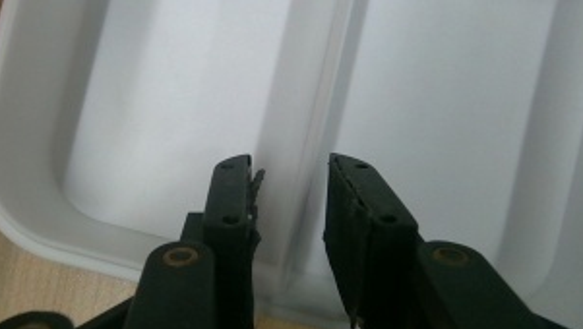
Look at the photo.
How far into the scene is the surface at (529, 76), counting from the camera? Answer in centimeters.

The camera is 13.2 centimetres from the surface at (529, 76).

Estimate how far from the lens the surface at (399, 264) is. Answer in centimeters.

The camera is 7.5 centimetres from the surface at (399, 264).

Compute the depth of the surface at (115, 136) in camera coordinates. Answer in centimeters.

Depth: 12.1 centimetres.

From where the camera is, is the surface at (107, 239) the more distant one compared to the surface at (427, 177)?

no

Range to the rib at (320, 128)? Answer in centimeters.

Roughly 12.6 centimetres.

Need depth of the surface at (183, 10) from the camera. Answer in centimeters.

12.4 centimetres from the camera.

